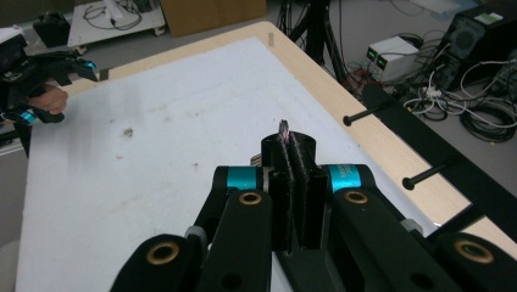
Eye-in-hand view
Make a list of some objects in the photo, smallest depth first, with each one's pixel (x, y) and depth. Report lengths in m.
1. black speaker: [488, 32]; 1.169 m
2. coiled black cable: [481, 129]; 1.251 m
3. white power adapter box: [390, 59]; 1.412 m
4. black tripod: [316, 23]; 1.429 m
5. white cart: [103, 20]; 2.017 m

